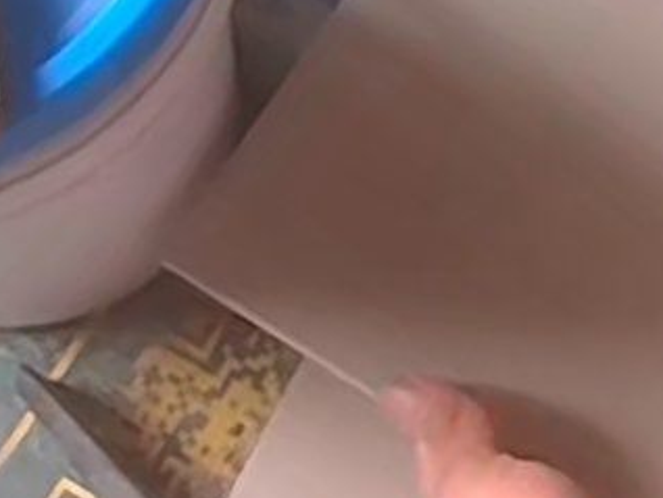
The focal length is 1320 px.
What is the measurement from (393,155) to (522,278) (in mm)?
67

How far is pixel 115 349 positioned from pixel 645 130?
0.227 m

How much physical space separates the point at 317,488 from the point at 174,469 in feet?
0.193

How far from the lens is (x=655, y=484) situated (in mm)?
451

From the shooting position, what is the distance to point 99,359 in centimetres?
53.7

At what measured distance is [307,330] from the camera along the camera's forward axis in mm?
475

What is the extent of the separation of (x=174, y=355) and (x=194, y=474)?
4.8 cm

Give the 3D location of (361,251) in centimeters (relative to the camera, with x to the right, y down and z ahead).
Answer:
(1.1, 0.1, 48.5)

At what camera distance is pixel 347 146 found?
49.7 centimetres

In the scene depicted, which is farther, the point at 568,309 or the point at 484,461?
the point at 568,309

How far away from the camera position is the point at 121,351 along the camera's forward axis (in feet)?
1.762

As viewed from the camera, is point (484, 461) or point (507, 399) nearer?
point (484, 461)

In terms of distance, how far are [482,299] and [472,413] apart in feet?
0.197

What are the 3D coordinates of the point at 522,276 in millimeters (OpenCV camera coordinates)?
(70, 10, 484)

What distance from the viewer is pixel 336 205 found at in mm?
490

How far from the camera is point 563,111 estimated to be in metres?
0.505

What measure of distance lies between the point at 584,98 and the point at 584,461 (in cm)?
14.1

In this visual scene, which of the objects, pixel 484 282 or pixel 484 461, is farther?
pixel 484 282

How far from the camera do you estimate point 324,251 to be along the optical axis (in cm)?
48.4

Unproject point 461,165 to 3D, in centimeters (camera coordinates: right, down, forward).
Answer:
(4.9, -3.2, 49.7)

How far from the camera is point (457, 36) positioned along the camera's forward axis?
0.512m
